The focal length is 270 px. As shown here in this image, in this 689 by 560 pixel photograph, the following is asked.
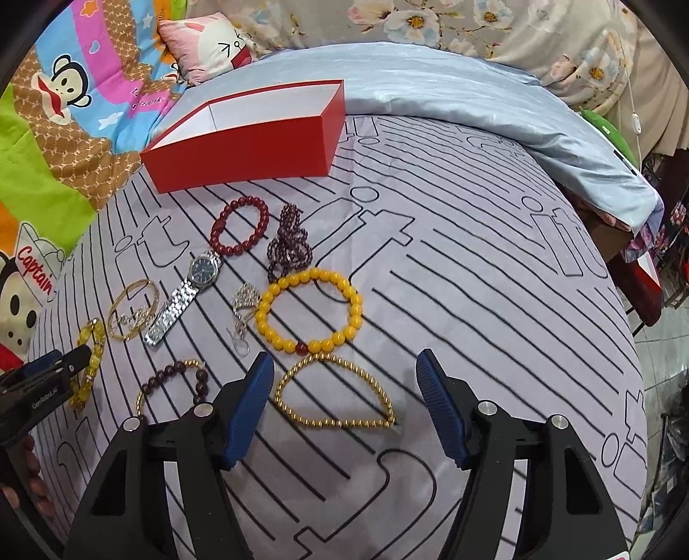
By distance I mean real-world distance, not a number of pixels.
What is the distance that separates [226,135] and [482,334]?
0.27 metres

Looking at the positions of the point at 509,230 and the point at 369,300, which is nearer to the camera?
the point at 369,300

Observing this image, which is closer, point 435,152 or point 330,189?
point 330,189

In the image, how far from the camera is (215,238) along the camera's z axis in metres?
0.20

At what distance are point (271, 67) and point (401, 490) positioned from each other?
0.94 meters

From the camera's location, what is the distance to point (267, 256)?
181mm

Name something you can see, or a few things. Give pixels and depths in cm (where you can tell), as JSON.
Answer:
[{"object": "silver watch", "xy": [185, 297], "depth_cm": 17.6}, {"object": "open red box", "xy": [246, 142], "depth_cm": 21.7}, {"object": "purple bead strand", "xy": [289, 246]}, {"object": "dark bead bracelet", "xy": [172, 384]}, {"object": "blue sheet", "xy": [431, 86], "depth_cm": 38.5}, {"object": "orange bead bracelet", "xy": [310, 310]}]

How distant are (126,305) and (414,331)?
0.771 feet

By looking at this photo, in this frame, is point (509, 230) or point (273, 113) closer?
point (509, 230)

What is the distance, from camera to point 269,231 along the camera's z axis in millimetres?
209

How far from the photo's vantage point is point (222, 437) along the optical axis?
0.207ft

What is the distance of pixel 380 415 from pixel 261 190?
223 millimetres

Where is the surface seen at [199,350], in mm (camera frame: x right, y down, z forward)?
(-97, 40, 154)

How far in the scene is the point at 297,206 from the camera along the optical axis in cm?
22.3

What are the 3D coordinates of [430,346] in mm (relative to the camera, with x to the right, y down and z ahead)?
(50, 33, 149)

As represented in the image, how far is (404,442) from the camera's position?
0.395 feet

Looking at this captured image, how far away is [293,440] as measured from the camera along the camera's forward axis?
0.12 m

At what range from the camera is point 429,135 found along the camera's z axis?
0.30 meters
